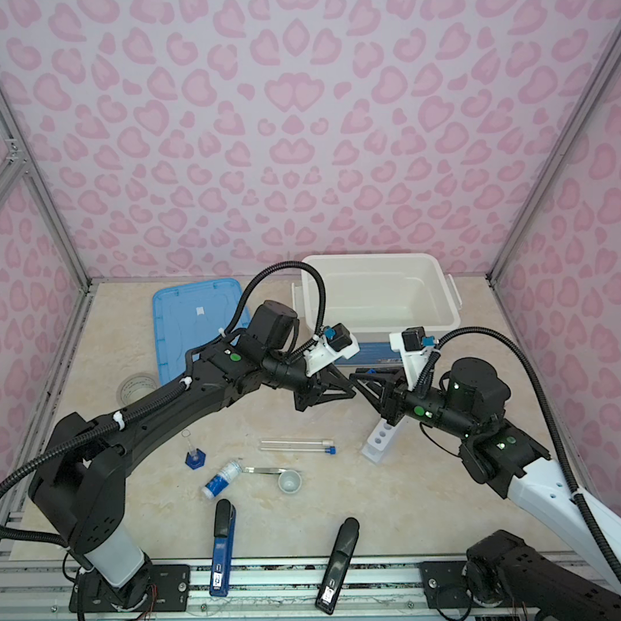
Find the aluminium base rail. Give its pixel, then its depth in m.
(390, 590), 0.749 m
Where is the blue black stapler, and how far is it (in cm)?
(224, 530), 76.6 cm
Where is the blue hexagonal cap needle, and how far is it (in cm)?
(194, 458), 89.2 cm
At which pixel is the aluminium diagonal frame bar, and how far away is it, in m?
(12, 170), 0.891 m
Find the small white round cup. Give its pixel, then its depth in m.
(290, 481), 0.856 m
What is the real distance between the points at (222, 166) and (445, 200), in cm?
56.1
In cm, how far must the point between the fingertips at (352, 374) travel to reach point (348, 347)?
9.0
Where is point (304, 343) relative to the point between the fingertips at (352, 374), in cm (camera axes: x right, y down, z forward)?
-9.0, -5.9, -8.4
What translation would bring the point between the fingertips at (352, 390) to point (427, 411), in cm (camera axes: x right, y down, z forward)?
9.3, 1.3, -9.9
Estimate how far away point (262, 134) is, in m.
0.954
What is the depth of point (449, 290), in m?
0.970
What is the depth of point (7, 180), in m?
0.868
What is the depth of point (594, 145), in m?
0.887
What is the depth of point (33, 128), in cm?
92.9
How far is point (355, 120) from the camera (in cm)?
93.1
